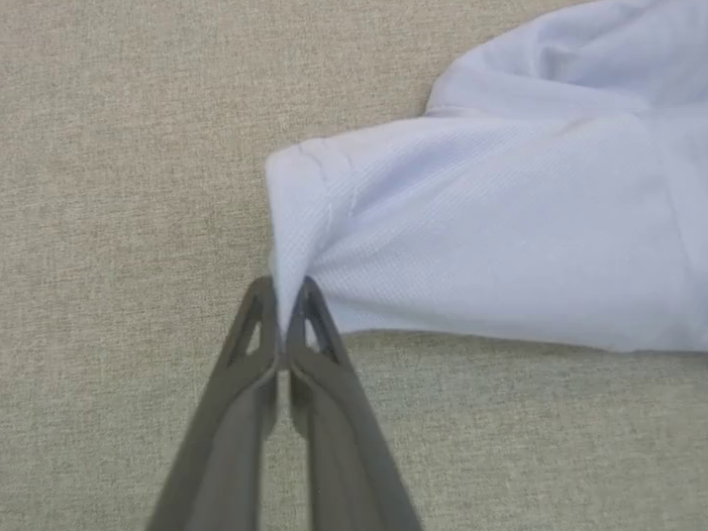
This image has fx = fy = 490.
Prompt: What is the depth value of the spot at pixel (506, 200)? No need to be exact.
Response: 16 centimetres

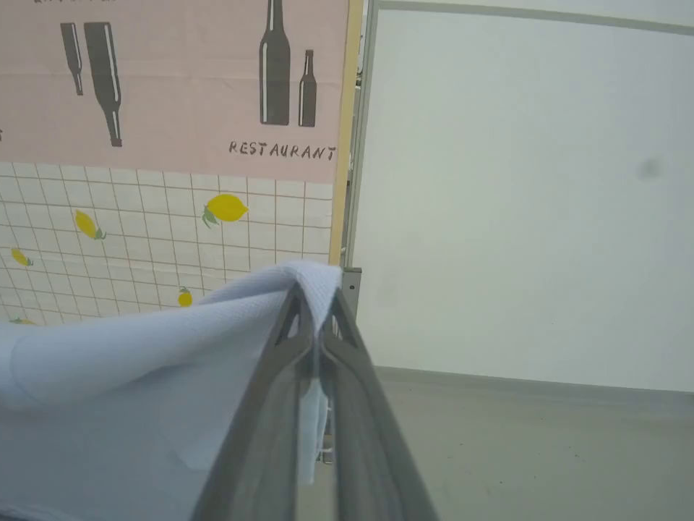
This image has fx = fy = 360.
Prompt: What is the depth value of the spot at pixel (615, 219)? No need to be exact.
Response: 81 centimetres

